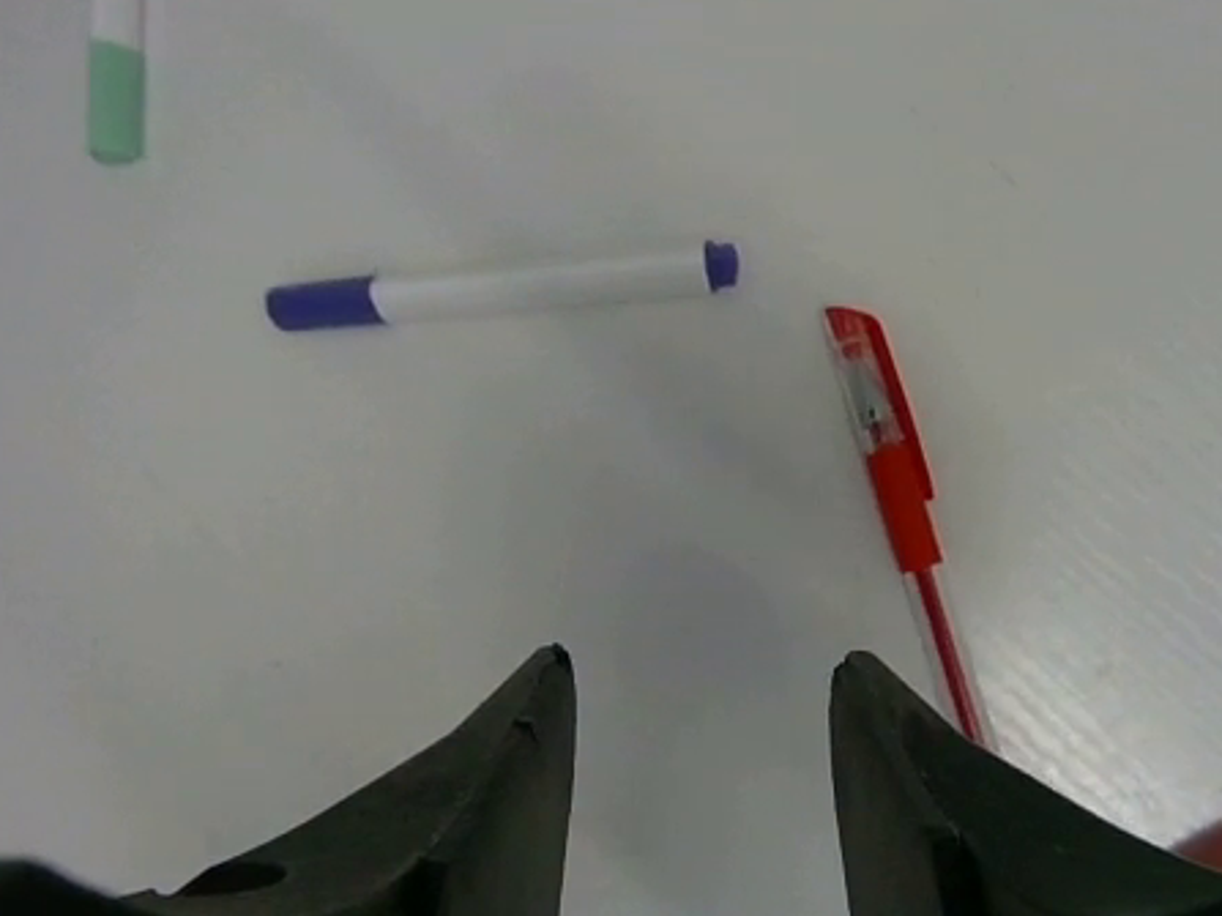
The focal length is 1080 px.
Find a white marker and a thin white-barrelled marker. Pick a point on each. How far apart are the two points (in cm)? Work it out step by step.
White marker: at (116, 15), depth ≈ 29.3 cm
Thin white-barrelled marker: at (498, 291), depth ≈ 27.4 cm
Offset in the image plane ≈ 13.7 cm
Depth offset = 29.3 − 27.4 = 1.9 cm
Distance = √(offset in the image plane² + depth offset²) = √(13.7² + 1.9²) = 13.8 cm
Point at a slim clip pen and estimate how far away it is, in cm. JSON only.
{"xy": [889, 466], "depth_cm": 25.4}
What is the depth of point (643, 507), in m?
0.27
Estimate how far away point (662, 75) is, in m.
0.27
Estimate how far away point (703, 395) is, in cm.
26.6
